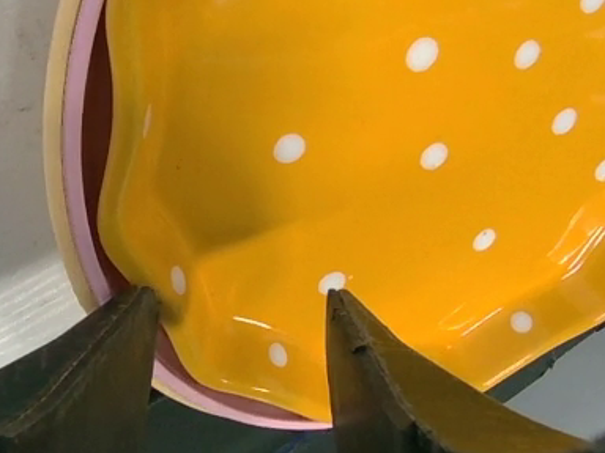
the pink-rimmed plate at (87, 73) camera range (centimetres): 12.0
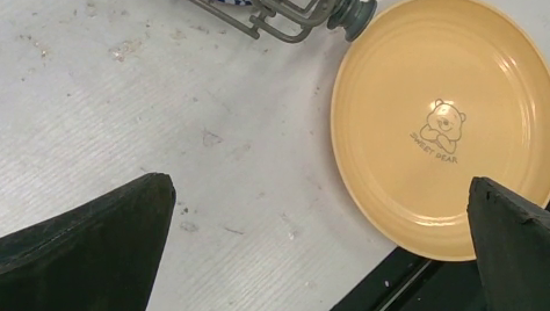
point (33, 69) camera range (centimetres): 32.4
